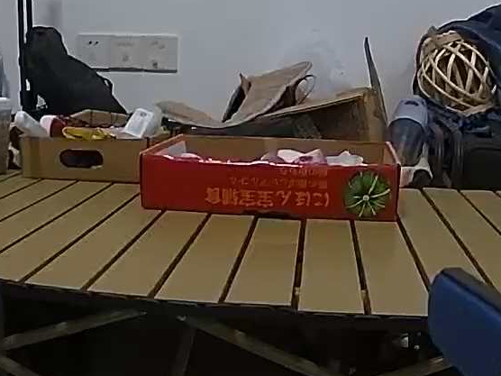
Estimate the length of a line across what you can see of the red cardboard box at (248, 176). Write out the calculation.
True size: about 31.9 cm
Edge pixels: (140, 173), (398, 182)
Apparent size = sqrt((398 - 140)^2 + (182 - 173)^2) = 258 px
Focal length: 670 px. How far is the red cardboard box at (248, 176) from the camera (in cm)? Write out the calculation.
Distance from the camera = focal length * true size / apparent size = 670 * 31.9 / 258 = 82.8 cm
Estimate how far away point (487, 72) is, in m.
1.342
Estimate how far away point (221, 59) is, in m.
1.606
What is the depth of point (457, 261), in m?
0.626
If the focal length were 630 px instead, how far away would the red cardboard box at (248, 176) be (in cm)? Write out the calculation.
Distance from the camera = focal length * true size / apparent size = 630 * 31.9 / 258 = 77.9 cm
